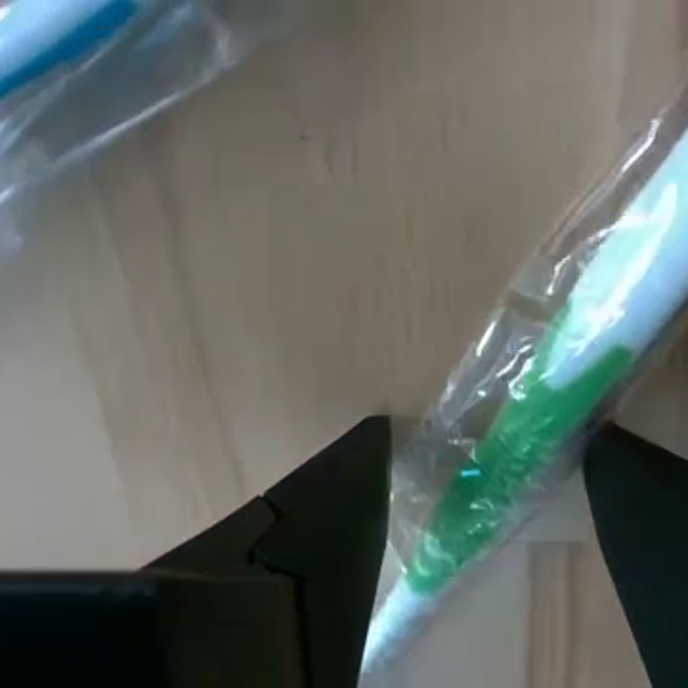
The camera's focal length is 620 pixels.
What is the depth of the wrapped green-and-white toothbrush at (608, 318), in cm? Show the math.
Physical span: about 2.0 cm
Opposite edges: (530, 260), (651, 350)
Span in pixels = sqrt((651 - 530)^2 + (350 - 260)^2) = 151 px
Depth = focal length * physical span / span in pixels = 620 * 2.0 / 151 = 8.2 cm
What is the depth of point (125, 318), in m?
0.09
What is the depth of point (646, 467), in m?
0.08
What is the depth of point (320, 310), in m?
0.09
